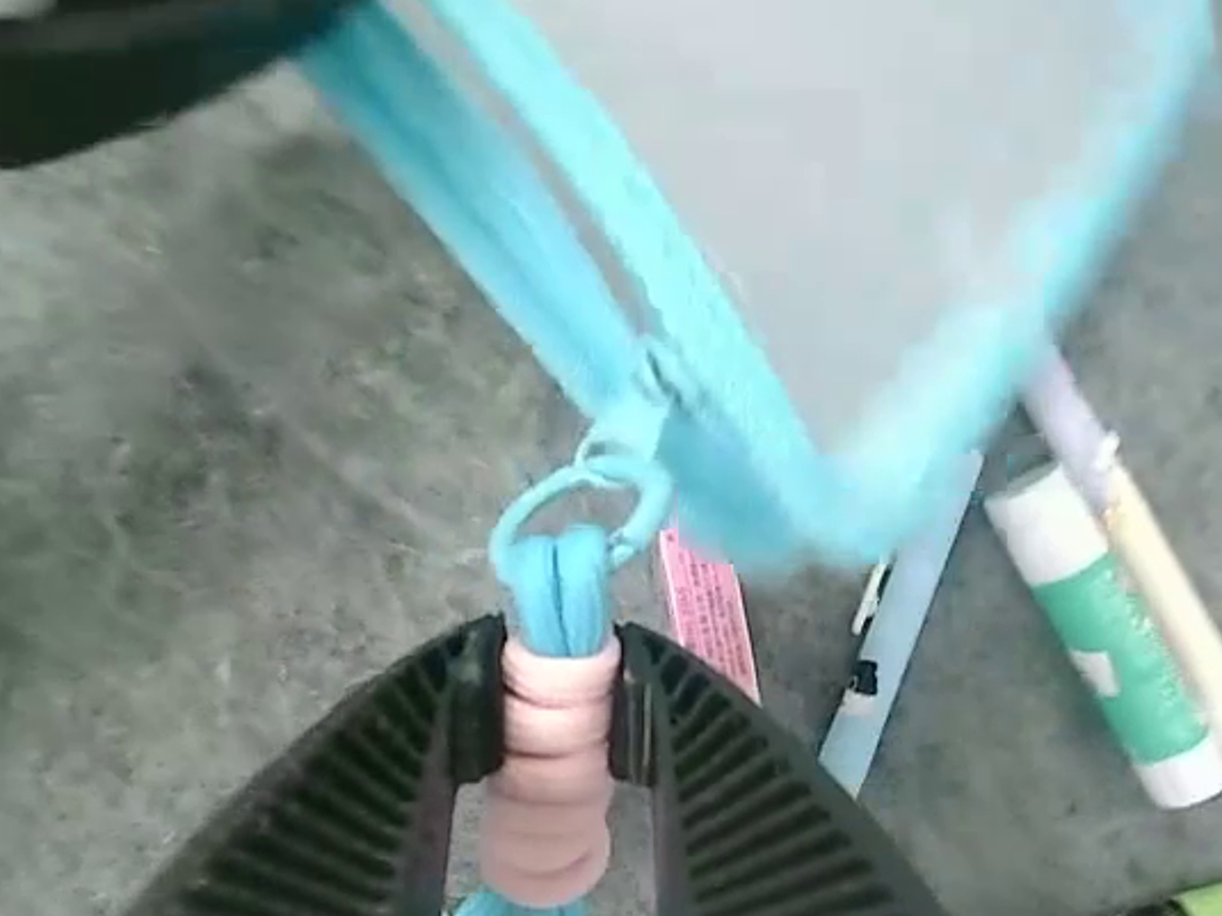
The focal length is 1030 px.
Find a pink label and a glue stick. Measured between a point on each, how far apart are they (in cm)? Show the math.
Pink label: pixel (709, 611), depth ≈ 22.0 cm
Glue stick: pixel (1097, 663), depth ≈ 23.7 cm
Offset in the image plane ≈ 9.1 cm
Depth offset = 23.7 - 22.0 = 1.7 cm
Total distance = sqrt(offset in the image plane^2 + depth offset^2) = sqrt(9.1^2 + 1.7^2) = 9.3 cm
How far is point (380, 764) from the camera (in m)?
0.10
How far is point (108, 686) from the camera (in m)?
0.22
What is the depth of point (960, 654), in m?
0.25
